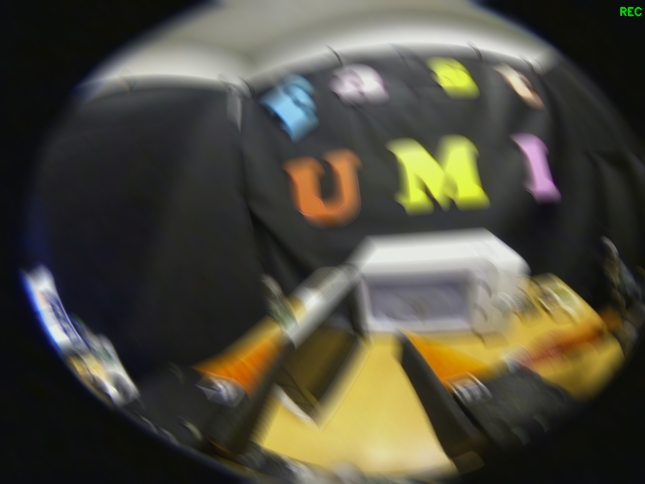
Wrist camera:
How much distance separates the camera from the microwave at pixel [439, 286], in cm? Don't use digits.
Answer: sixty-one centimetres
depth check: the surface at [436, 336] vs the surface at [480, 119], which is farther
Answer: the surface at [480, 119]
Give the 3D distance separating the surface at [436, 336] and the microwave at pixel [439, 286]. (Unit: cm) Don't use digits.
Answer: twenty-two centimetres
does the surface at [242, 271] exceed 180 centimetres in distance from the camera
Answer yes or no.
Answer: no
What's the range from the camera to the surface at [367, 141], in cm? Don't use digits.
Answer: seventy-six centimetres
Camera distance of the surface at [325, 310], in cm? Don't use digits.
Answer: thirty-five centimetres
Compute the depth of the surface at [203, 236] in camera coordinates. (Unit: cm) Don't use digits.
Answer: eighty-two centimetres
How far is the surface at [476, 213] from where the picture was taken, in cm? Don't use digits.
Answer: sixty-six centimetres
